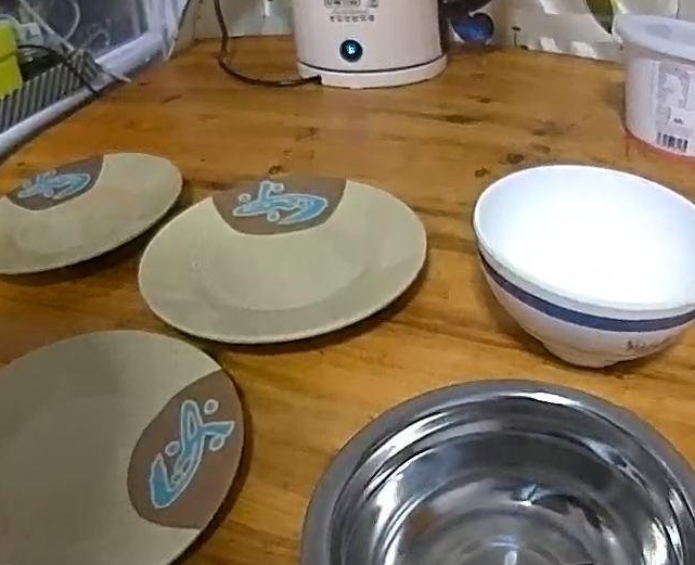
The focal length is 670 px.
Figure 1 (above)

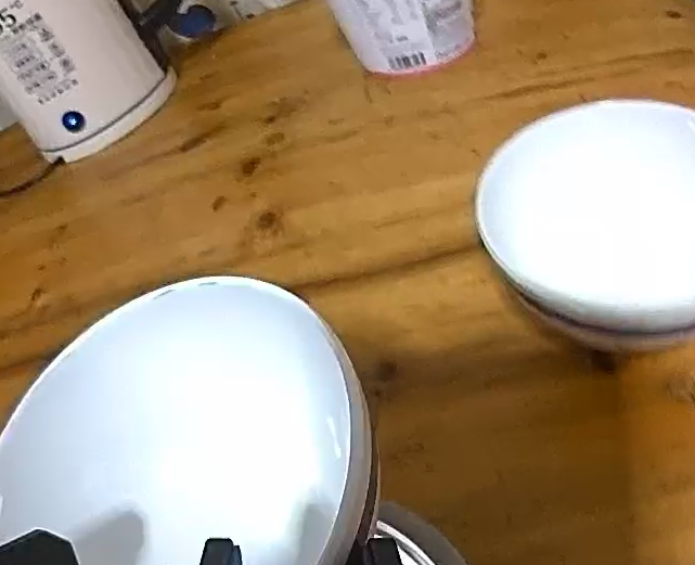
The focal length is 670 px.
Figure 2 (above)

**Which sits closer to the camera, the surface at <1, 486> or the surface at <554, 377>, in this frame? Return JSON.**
{"result": "surface at <1, 486>"}

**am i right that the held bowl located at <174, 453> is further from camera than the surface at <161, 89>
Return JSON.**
{"result": false}

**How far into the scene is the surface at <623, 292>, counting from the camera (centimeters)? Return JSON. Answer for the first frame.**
{"result_cm": 29.3}

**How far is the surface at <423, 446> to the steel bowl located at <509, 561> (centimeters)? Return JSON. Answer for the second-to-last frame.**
{"result_cm": 5.1}

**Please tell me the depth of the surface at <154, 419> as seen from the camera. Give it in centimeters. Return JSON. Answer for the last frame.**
{"result_cm": 17.1}

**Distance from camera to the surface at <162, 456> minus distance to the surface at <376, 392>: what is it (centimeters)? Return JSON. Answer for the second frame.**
{"result_cm": -10.2}

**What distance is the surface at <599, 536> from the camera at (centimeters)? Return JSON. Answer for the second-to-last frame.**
{"result_cm": 20.8}

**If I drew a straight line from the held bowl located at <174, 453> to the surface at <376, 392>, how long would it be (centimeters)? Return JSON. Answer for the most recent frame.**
{"result_cm": 11.8}

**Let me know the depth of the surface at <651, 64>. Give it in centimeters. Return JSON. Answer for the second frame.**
{"result_cm": 37.3}

